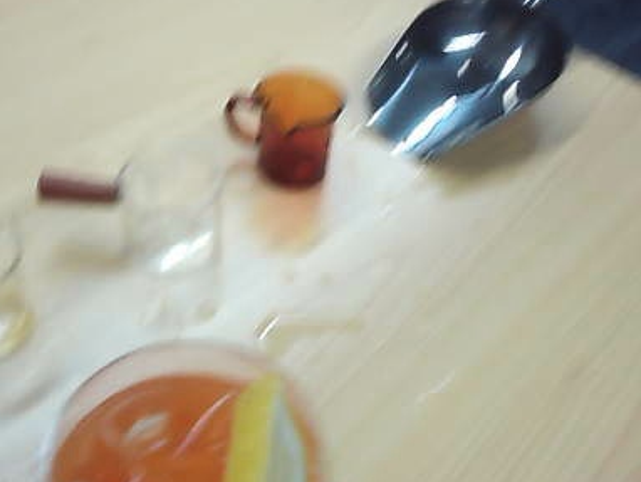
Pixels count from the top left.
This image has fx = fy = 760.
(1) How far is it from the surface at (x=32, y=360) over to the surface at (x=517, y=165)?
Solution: 14.2 in
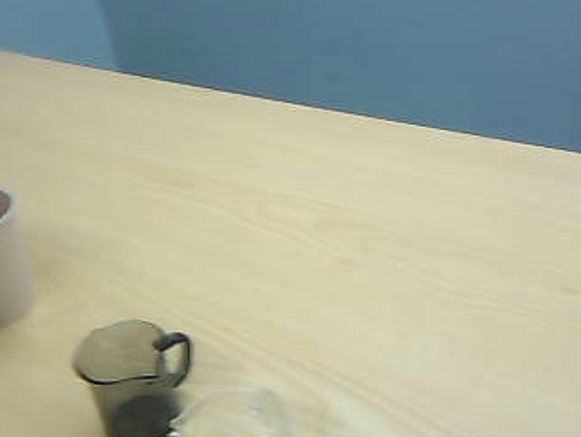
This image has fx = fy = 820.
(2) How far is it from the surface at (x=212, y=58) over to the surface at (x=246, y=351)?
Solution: 70.4 in
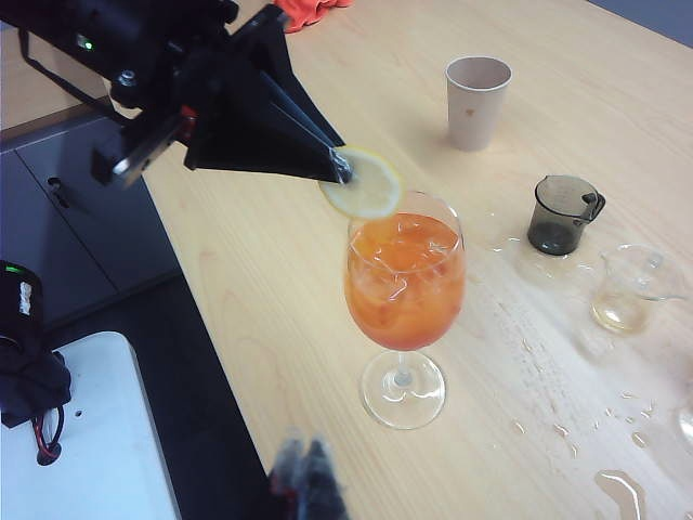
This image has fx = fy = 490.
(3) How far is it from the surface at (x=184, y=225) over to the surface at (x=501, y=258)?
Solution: 14.2 in
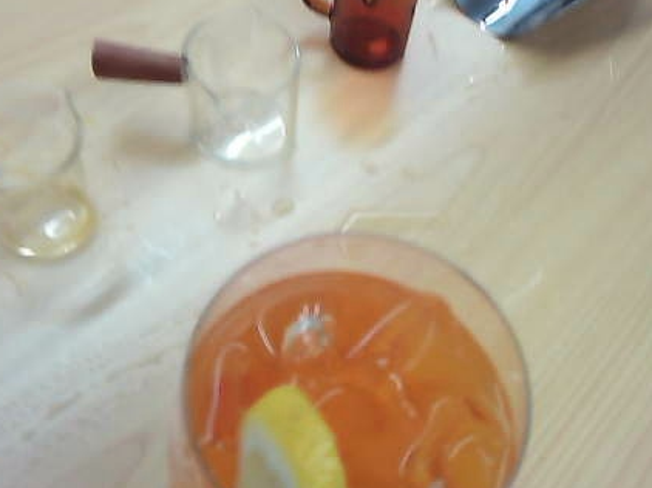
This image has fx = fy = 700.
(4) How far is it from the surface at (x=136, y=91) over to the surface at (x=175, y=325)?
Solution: 6.1 in
